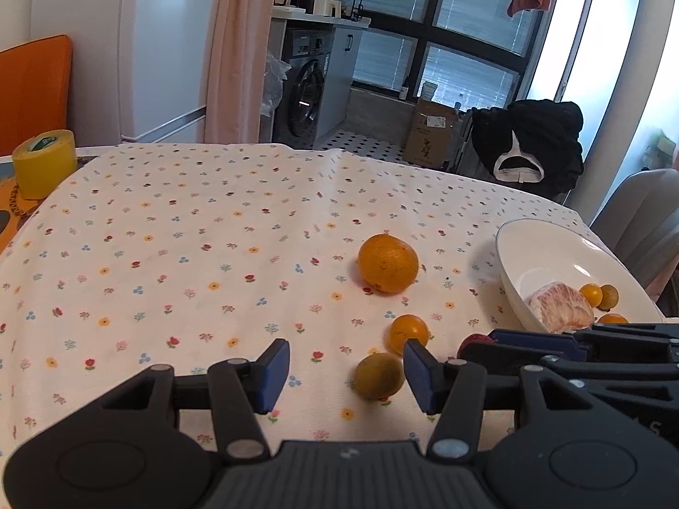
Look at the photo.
<question>Which side edge, left or right, would the white plate @ (538, 253) leave the frame through if it took the longest horizontal path out?</question>
<answer>left</answer>
<question>If the image is read out row by row starting from the top, is the small orange fruit @ (387, 262) reached after the olive-brown round fruit @ (379, 375)?</question>
<answer>no</answer>
